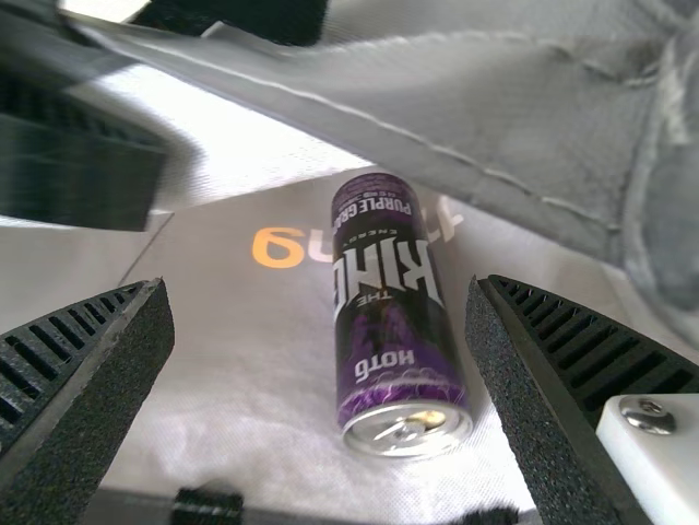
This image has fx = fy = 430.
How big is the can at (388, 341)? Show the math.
Physical size: about 16.9 cm
Endpoints: (354, 178), (413, 461)
Size in pixels = sqrt((413 - 354)^2 + (461 - 178)^2) = 289 px
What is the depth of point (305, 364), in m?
0.232
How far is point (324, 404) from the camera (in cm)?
21.5
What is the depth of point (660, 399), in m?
0.062
